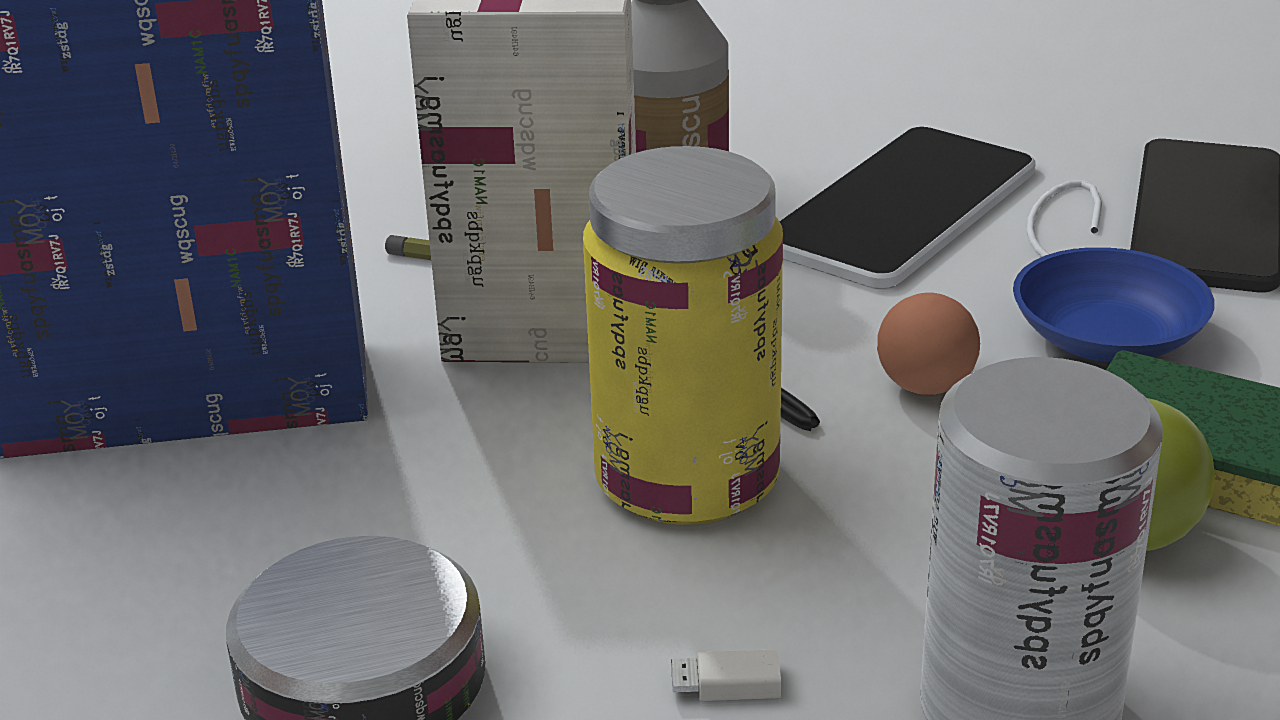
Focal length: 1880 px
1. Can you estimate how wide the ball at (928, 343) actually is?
Approximately 42 mm
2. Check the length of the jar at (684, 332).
Approximately 142 mm
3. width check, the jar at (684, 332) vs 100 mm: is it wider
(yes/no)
No
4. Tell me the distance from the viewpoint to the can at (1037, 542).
Approximately 552 mm
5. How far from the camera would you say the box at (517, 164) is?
Approximately 774 mm
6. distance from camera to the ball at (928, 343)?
Approximately 768 mm
